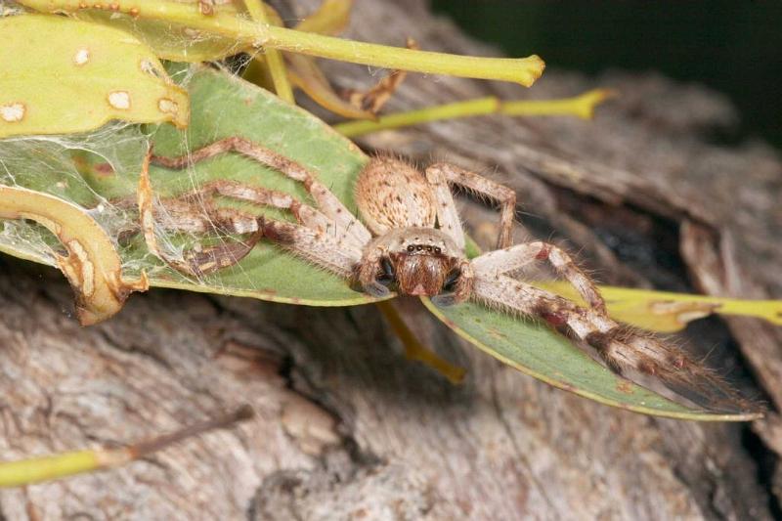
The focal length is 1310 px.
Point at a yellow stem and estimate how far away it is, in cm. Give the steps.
Pixel: (479, 108)
Edges: (334, 126), (610, 95)
Apparent size = √((610 - 334)² + (126 - 95)²) = 278 px
Actual size ≈ 3.8 cm
Distance = focal length × actual size / apparent size = 1310 × 3.8 / 278 = 17.9 cm
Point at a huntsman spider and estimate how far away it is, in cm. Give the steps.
Pixel: (431, 254)
Edges: (157, 156), (739, 401)
Apparent size = √((739 - 157)² + (401 - 156)²) = 631 px
Actual size ≈ 7.2 cm
Distance = focal length × actual size / apparent size = 1310 × 7.2 / 631 = 14.9 cm
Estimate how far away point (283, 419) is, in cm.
16.1
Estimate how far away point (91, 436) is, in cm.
15.3
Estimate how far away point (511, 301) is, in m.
0.14
